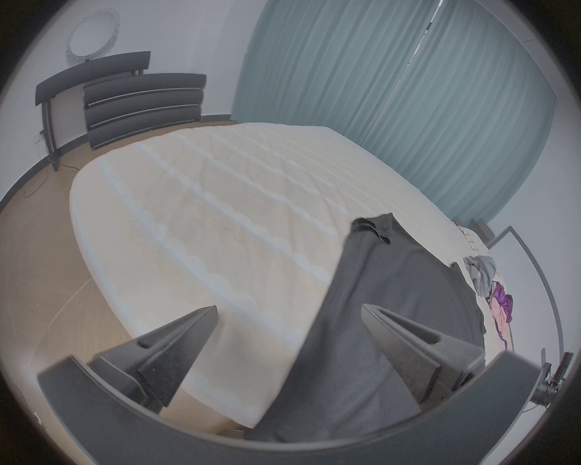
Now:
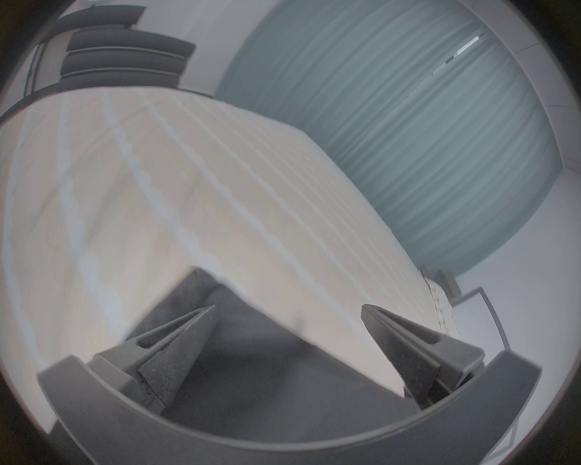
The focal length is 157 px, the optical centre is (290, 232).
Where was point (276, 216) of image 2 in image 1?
[359, 185]
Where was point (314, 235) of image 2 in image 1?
[376, 192]
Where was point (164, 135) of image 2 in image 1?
[297, 154]
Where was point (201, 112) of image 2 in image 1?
[288, 136]
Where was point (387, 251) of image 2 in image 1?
[417, 203]
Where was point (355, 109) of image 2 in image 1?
[361, 95]
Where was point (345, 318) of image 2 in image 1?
[403, 224]
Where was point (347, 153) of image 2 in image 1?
[366, 134]
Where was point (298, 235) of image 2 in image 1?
[370, 192]
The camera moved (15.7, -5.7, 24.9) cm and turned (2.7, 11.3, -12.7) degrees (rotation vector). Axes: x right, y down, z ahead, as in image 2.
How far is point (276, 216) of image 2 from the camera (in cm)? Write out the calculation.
Same point in image 1: (359, 185)
Lens distortion: too large to triangulate
Depth: about 21.4 cm
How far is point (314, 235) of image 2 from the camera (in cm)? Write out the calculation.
Same point in image 1: (376, 192)
Lens distortion: too large to triangulate
Depth: about 25.2 cm
